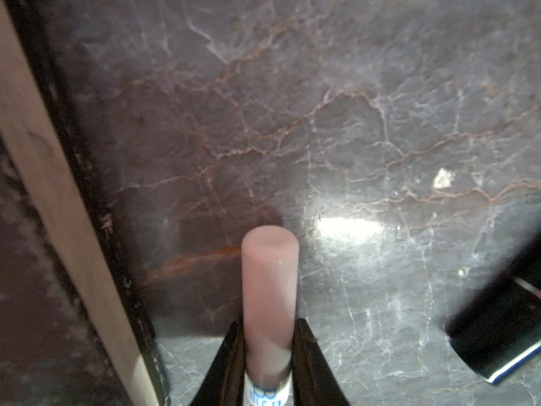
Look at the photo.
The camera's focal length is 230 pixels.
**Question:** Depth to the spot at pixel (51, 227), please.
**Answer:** about 57 millimetres

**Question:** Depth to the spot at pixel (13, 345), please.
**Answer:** about 67 millimetres

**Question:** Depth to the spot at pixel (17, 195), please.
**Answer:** about 50 millimetres

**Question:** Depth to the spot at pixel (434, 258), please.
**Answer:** about 93 millimetres

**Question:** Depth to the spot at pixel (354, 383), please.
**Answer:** about 118 millimetres

